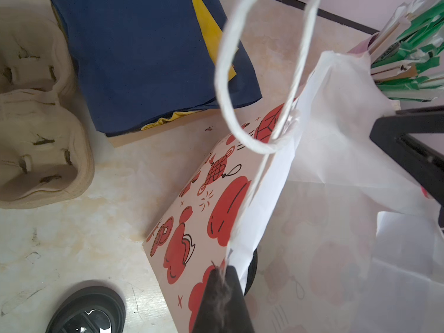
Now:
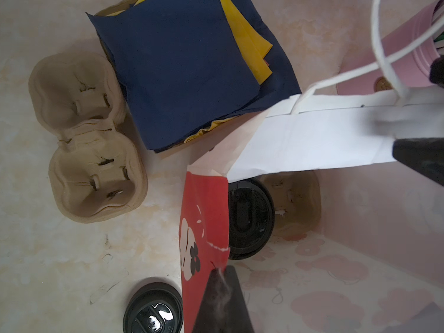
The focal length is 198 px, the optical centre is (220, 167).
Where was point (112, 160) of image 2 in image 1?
[52, 141]
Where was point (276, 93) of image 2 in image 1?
[239, 94]
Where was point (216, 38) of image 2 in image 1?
[184, 33]
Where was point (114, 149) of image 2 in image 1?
[56, 128]
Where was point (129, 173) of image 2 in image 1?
[72, 155]
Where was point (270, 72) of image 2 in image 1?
[235, 74]
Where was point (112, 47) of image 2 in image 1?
[67, 16]
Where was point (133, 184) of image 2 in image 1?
[76, 169]
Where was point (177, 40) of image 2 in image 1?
[143, 25]
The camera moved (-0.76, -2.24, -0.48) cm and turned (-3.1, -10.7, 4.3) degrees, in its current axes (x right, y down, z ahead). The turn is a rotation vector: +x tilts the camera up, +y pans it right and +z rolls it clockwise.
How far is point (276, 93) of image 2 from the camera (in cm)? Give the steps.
In image 1: (239, 94)
Lens distortion: small, but non-square pixels can throw off triangulation
Depth by eye: about 29.1 cm
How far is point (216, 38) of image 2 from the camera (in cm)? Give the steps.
In image 1: (184, 33)
Lens distortion: small, but non-square pixels can throw off triangulation
Depth by eye: about 31.4 cm
